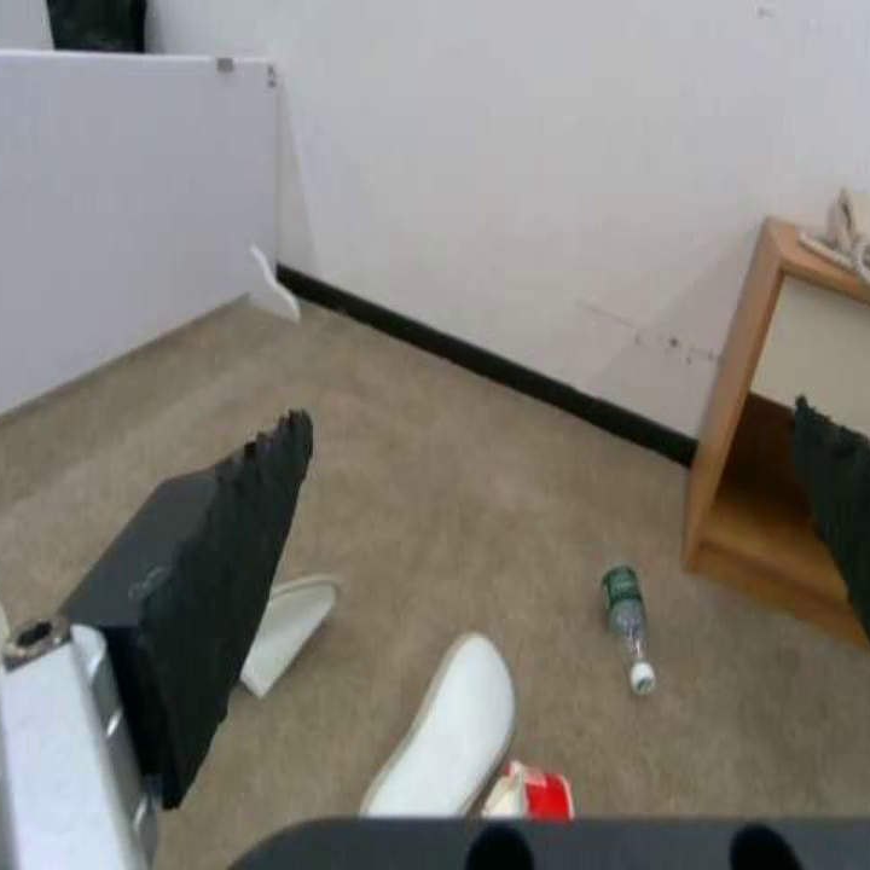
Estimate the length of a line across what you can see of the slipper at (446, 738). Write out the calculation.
Actual span ≈ 10.8 cm
Opposite edges: (414, 719), (497, 768)
Span in the image = √((497 − 414)² + (768 − 719)²) = 96 px
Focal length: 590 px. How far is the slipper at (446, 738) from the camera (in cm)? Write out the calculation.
Distance from the camera = focal length × actual span / span in the image = 590 × 10.8 / 96 = 66.4 cm
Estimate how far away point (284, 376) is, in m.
1.228
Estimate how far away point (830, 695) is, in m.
0.899
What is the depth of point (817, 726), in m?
0.852
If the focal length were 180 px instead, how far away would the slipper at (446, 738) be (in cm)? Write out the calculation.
Distance from the camera = focal length × actual span / span in the image = 180 × 10.8 / 96 = 20.3 cm
